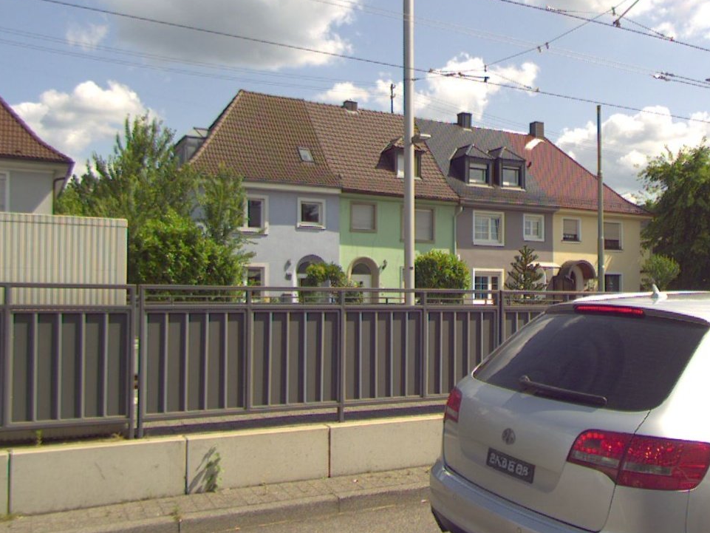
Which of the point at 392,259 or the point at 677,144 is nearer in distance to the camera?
the point at 392,259

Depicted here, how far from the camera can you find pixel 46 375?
187 inches

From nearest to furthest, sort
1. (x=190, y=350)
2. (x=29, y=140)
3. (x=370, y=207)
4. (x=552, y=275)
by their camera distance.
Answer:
(x=190, y=350) < (x=29, y=140) < (x=370, y=207) < (x=552, y=275)

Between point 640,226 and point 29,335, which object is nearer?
point 29,335

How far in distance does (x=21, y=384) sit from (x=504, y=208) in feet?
112

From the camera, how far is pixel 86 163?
27.8 metres

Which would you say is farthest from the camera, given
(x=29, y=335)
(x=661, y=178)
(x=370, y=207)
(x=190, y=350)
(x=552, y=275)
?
(x=661, y=178)

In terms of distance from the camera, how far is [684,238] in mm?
39899

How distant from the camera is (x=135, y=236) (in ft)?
83.8

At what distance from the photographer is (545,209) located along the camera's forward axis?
126 ft

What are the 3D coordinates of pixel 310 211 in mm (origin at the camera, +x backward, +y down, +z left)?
(-34173, -2432, 1940)

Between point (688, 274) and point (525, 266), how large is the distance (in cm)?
1307

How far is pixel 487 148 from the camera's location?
40.0 metres

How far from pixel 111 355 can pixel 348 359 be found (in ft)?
5.35

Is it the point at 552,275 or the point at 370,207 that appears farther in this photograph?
the point at 552,275

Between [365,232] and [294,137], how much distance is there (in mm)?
5596

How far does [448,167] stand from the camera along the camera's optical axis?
1485 inches

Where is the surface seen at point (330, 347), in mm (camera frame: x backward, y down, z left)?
(-5451, 577, 170)

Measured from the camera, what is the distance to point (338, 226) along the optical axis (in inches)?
1323

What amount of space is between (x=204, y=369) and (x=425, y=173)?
1267 inches

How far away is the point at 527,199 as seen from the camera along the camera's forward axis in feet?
122

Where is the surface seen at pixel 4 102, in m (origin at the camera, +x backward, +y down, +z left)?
(-30.41, -6.10, 13.42)

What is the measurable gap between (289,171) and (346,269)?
4.93m
